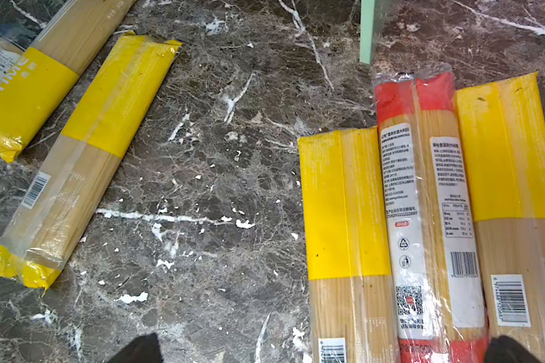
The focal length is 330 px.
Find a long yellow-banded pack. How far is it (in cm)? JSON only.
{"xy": [53, 213], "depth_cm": 35.6}
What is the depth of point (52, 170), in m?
0.375
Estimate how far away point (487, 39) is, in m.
0.395
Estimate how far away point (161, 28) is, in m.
0.459
